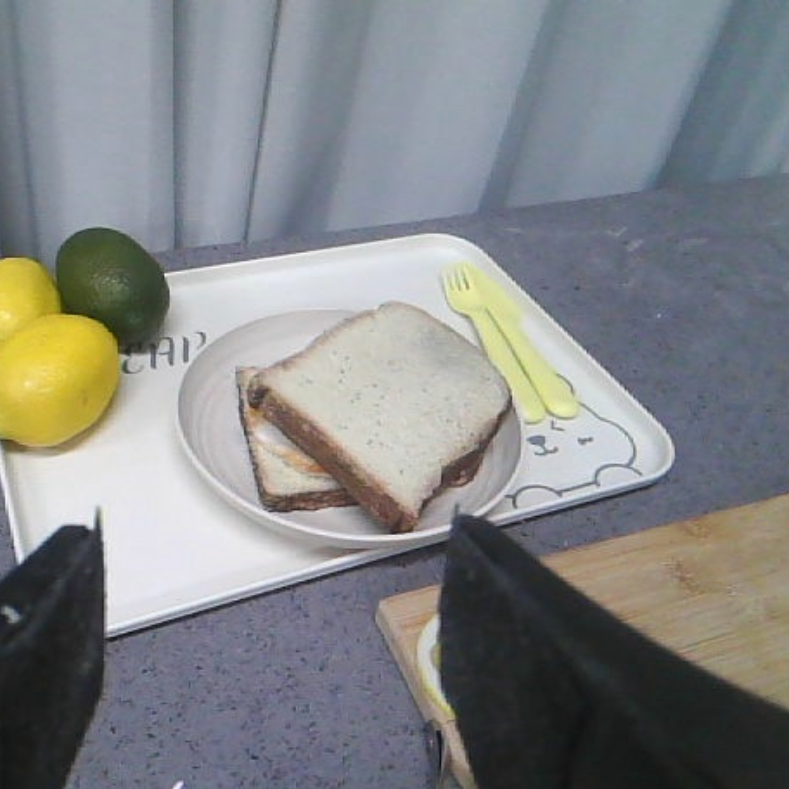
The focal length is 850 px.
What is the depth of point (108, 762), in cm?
35.1
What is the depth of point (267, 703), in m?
0.376
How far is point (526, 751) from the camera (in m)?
0.088
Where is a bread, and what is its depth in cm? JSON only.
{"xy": [393, 402], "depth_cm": 45.2}
